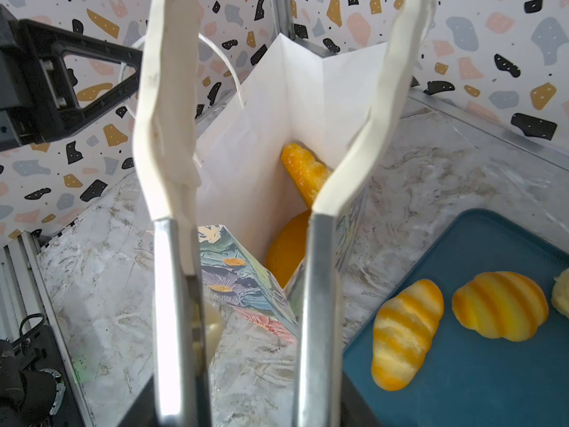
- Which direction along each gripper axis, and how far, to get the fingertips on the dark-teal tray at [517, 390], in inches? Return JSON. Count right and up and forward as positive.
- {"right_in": 11.2, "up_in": -8.8, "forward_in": 5.3}
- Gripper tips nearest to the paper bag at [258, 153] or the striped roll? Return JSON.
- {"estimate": "paper bag"}
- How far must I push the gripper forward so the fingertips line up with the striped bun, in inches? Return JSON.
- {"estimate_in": 6.9}
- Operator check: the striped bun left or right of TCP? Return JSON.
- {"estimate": "right"}
